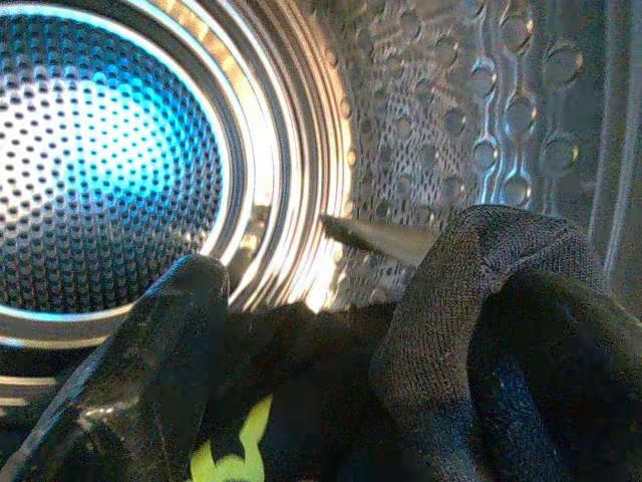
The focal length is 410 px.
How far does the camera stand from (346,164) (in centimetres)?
49.8

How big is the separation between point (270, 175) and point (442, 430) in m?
0.455

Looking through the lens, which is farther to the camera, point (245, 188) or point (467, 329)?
point (245, 188)

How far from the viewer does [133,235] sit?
1.520 ft

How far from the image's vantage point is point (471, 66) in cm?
32.4

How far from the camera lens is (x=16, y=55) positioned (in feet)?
1.281

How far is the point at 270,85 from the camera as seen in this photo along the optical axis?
0.480 m

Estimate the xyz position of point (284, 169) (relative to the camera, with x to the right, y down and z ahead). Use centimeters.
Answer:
(-5.0, -8.8, 50.6)

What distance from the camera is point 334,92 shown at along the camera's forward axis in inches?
18.81

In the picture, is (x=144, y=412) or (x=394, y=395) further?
(x=394, y=395)

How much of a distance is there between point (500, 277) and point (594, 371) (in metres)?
0.021

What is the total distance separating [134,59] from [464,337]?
1.563ft

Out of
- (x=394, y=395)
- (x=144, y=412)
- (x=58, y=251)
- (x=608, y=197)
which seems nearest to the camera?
(x=144, y=412)

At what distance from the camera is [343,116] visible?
48.5 centimetres

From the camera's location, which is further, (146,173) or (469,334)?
(146,173)

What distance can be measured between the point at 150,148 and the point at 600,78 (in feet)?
1.381

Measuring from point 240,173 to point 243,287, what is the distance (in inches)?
5.62

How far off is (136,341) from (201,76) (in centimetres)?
46.7

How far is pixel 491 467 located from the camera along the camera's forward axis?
0.078 metres

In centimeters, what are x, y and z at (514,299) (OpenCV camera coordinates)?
(3.7, 1.1, 7.9)

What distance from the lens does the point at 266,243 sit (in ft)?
1.691

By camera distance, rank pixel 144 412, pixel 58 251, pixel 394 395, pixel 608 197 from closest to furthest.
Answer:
pixel 144 412 < pixel 394 395 < pixel 608 197 < pixel 58 251

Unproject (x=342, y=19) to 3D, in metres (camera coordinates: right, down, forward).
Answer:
(0.019, -0.234, 0.430)
